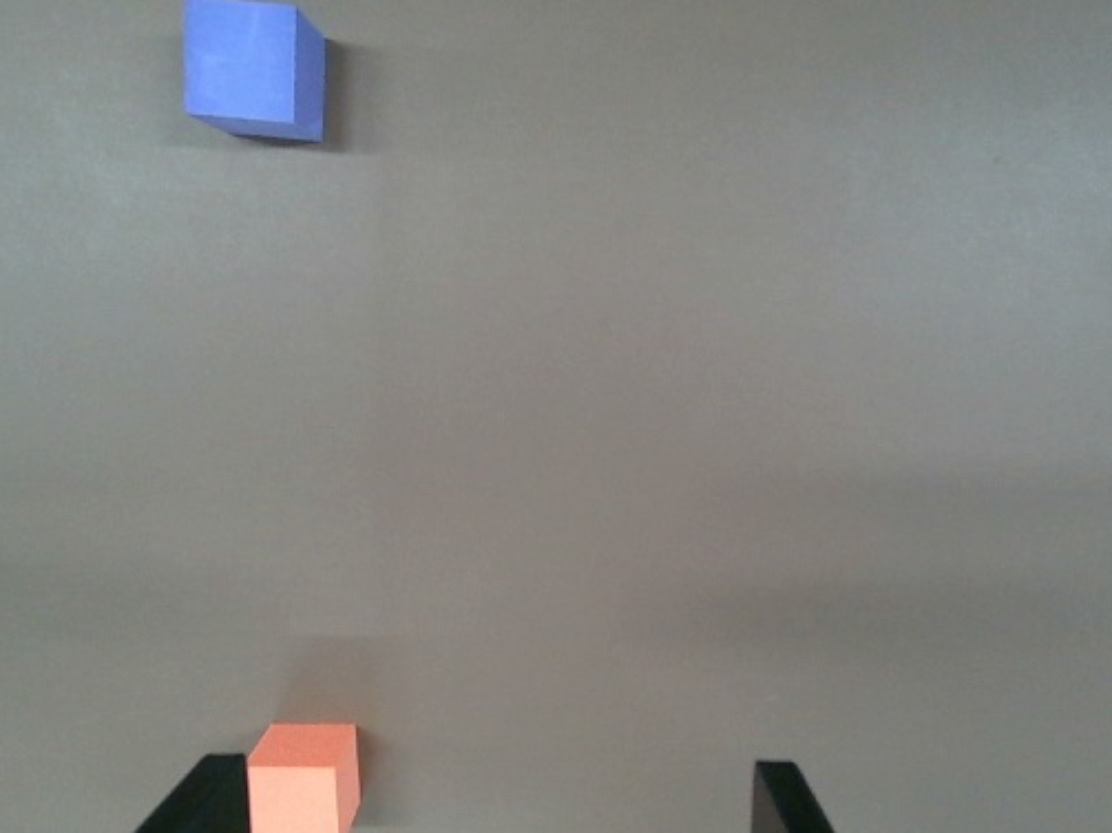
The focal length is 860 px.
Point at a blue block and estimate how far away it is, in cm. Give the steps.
Pixel: (253, 51)
Edges: (184, 68), (323, 68)
Span in the image = 323 - 184 = 139 px
True span ≈ 7.7 cm
Depth = focal length · true span / span in the image = 860 · 7.7 / 139 = 47.6 cm
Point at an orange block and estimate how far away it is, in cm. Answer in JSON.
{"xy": [301, 770], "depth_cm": 54.5}
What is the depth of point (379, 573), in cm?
57.8
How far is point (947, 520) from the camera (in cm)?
57.9
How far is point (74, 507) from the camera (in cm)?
56.4
